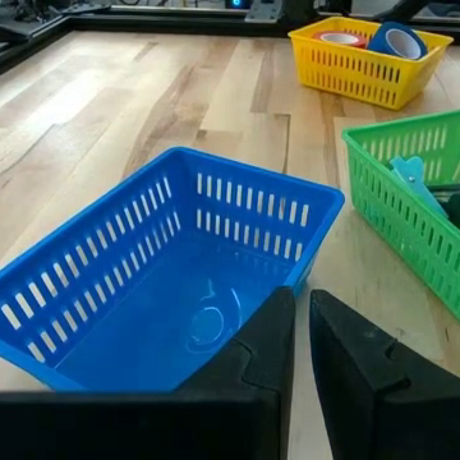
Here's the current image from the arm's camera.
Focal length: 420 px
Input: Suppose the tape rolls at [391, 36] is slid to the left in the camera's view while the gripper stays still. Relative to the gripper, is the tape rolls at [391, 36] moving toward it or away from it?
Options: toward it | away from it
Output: toward it
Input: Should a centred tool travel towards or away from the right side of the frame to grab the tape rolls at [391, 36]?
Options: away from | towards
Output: towards
